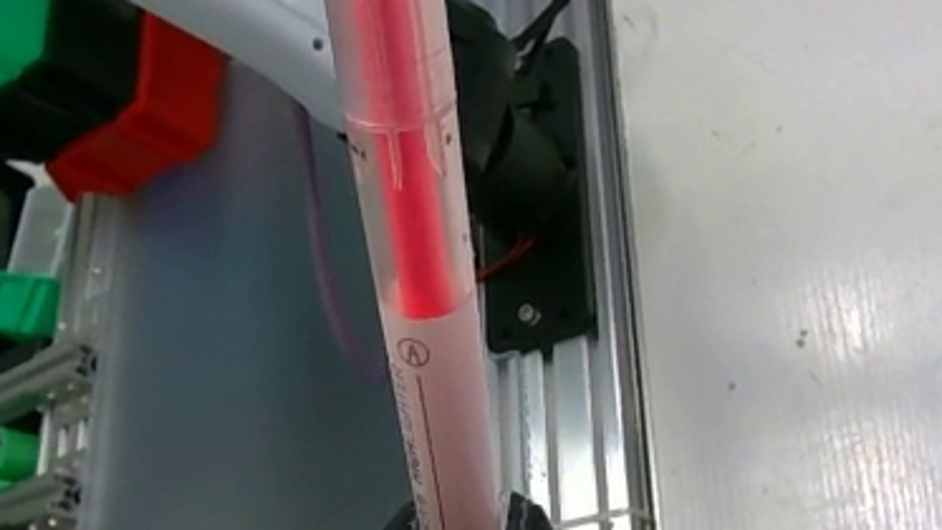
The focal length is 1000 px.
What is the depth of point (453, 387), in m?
0.101
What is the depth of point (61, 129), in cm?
80.1
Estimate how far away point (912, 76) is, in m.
0.477
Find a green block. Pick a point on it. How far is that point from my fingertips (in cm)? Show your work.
Where the fingertips would meet: pixel (473, 522), depth: about 14.9 cm
Green block: pixel (16, 304), depth: about 133.8 cm
Ahead = object depth - fingertip depth = 133.8 - 14.9 = 118.9 cm
Right of the fingertips: about -66.2 cm
Down from the fingertips: about -14.7 cm
Straight-line distance = sqrt(ahead^2 + right^2 + down^2) = sqrt(118.9^2 + (-66.2)^2 + (-14.7)^2) = 136.9 cm
